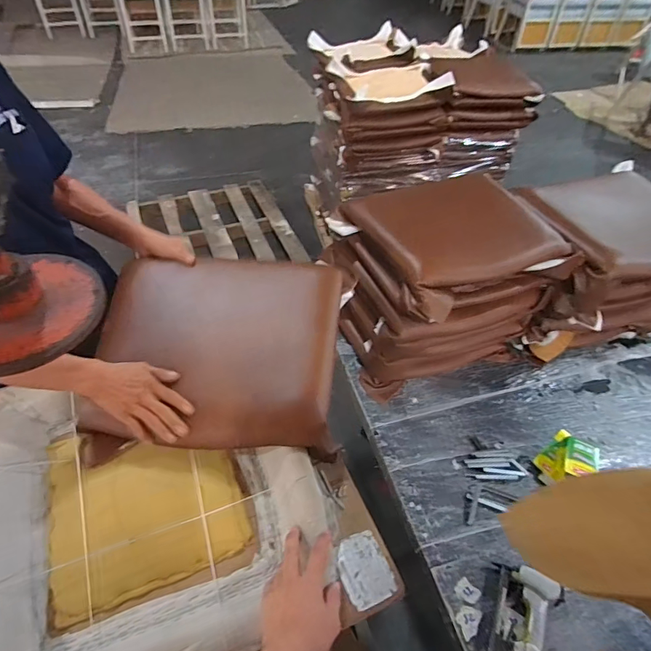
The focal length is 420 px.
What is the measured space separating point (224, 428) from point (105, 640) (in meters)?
0.334

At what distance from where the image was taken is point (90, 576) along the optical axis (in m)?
0.574

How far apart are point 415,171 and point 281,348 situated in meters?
1.852

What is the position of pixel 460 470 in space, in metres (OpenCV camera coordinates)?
(0.345, 0.372, 1.078)

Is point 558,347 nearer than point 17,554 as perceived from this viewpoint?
No

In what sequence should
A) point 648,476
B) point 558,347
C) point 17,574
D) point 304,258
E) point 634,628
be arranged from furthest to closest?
point 304,258 → point 558,347 → point 634,628 → point 17,574 → point 648,476

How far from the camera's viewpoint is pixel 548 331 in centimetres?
126.4

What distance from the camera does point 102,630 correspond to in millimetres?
567

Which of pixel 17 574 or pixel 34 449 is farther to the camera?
pixel 34 449

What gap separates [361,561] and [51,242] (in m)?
0.793

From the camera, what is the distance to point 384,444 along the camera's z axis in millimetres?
1117

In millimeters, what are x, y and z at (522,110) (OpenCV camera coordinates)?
(989, -1077, 2208)

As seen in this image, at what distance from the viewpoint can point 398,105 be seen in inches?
78.63

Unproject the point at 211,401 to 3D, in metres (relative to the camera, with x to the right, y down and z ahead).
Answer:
(-0.195, 0.131, 0.707)

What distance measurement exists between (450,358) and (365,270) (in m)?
0.370

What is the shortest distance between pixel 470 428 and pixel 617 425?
0.418 meters

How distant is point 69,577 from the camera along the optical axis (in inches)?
24.06

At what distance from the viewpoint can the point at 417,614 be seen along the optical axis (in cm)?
149.3

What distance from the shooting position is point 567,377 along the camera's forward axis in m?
1.298

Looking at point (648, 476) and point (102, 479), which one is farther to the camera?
point (102, 479)

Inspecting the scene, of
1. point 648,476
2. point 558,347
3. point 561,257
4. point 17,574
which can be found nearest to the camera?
point 648,476

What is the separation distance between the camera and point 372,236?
111.9 centimetres

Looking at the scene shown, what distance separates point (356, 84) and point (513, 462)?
199.6cm
